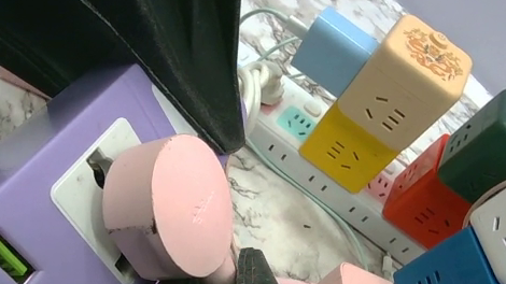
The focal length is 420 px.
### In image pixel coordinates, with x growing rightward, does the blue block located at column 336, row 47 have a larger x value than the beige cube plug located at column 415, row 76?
no

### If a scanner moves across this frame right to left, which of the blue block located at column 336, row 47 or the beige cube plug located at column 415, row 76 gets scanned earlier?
the beige cube plug

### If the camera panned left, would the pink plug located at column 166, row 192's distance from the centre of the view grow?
no

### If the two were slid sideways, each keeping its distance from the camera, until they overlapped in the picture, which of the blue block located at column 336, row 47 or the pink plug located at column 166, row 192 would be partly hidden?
the blue block

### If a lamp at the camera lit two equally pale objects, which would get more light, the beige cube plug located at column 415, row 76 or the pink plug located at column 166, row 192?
the pink plug

